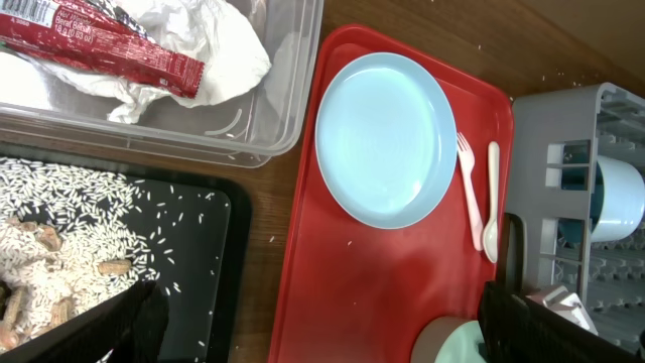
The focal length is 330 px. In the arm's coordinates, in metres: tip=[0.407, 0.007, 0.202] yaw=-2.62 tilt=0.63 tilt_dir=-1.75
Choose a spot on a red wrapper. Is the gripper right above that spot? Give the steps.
Red wrapper: pixel (56, 30)
Where the gripper would land: (219, 222)
Offset right in the image ≈ -0.106 m
Offset up in the image ≈ 0.128 m
Image right, in the arm's axes = (cos(yaw), sin(yaw)) = (cos(-2.62), sin(-2.62)) = (-0.867, -0.498)
Image up, in the arm's axes = (-sin(yaw), cos(yaw)) = (0.498, -0.867)
Move = offset right · image right + offset up · image up = -0.106 · (-0.867, -0.498) + 0.128 · (0.498, -0.867) = (0.156, -0.058) m
Target = tip + move = (0.407, 0.007) + (0.156, -0.058) = (0.563, -0.051) m
Distance to move = √(0.156² + (-0.058)²) = 0.166 m
Lined up (within 0.02 m)? 0.166 ≥ 0.02, so no
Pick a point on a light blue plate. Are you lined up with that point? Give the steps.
Light blue plate: pixel (386, 131)
Where the gripper would land: (219, 222)
Offset right in the image ≈ 0.177 m
Offset up in the image ≈ 0.094 m
Image right, in the arm's axes = (cos(yaw), sin(yaw)) = (cos(-2.62), sin(-2.62)) = (-0.867, -0.498)
Image up, in the arm's axes = (-sin(yaw), cos(yaw)) = (0.498, -0.867)
Move = offset right · image right + offset up · image up = 0.177 · (-0.867, -0.498) + 0.094 · (0.498, -0.867) = (-0.107, -0.170) m
Target = tip + move = (0.407, 0.007) + (-0.107, -0.170) = (0.300, -0.163) m
Distance to move = √((-0.107)² + (-0.170)²) = 0.201 m
Lined up (within 0.02 m)? 0.201 ≥ 0.02, so no
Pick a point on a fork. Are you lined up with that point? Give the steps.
Fork: pixel (467, 156)
Where the gripper would land: (219, 222)
Offset right in the image ≈ 0.297 m
Offset up in the image ≈ 0.071 m
Image right, in the arm's axes = (cos(yaw), sin(yaw)) = (cos(-2.62), sin(-2.62)) = (-0.867, -0.498)
Image up, in the arm's axes = (-sin(yaw), cos(yaw)) = (0.498, -0.867)
Move = offset right · image right + offset up · image up = 0.297 · (-0.867, -0.498) + 0.071 · (0.498, -0.867) = (-0.222, -0.209) m
Target = tip + move = (0.407, 0.007) + (-0.222, -0.209) = (0.185, -0.202) m
Distance to move = √((-0.222)² + (-0.209)²) = 0.305 m
Lined up (within 0.02 m)? 0.305 ≥ 0.02, so no
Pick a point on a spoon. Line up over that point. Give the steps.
Spoon: pixel (489, 236)
Where the gripper would land: (219, 222)
Offset right in the image ≈ 0.334 m
Offset up in the image ≈ -0.031 m
Image right, in the arm's axes = (cos(yaw), sin(yaw)) = (cos(-2.62), sin(-2.62)) = (-0.867, -0.498)
Image up, in the arm's axes = (-sin(yaw), cos(yaw)) = (0.498, -0.867)
Move = offset right · image right + offset up · image up = 0.334 · (-0.867, -0.498) + (-0.031) · (0.498, -0.867) = (-0.305, -0.139) m
Target = tip + move = (0.407, 0.007) + (-0.305, -0.139) = (0.102, -0.132) m
Distance to move = √((-0.305)² + (-0.139)²) = 0.335 m
Lined up before the move (within 0.02 m)? 0.335 ≥ 0.02, so no
